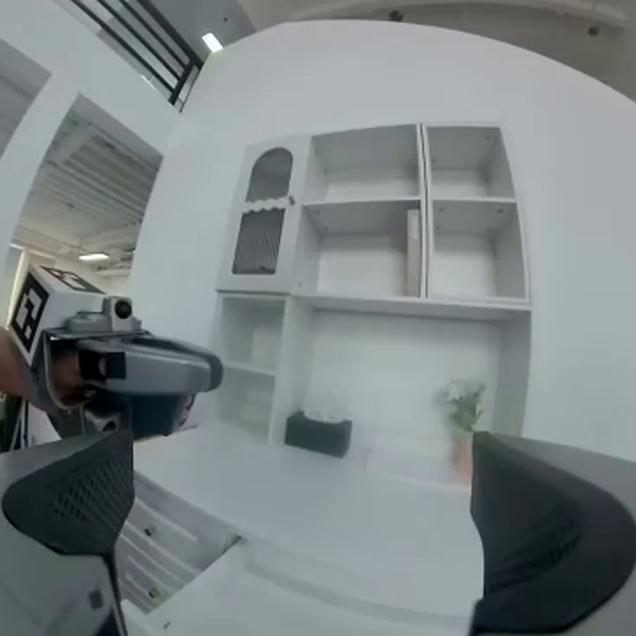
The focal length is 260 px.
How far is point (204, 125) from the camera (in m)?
1.56
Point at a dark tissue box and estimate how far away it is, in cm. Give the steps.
Position in the image: (316, 431)
Endpoints: (286, 426), (350, 440)
Size in the image = √((350 − 286)² + (440 − 426)²) = 66 px
Physical size ≈ 21.2 cm
Depth = focal length × physical size / size in the image = 260 × 21.2 / 66 = 83.5 cm
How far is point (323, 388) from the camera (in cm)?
97.8
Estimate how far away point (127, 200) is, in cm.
251.1
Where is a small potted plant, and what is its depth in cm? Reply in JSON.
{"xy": [461, 417], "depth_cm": 68.7}
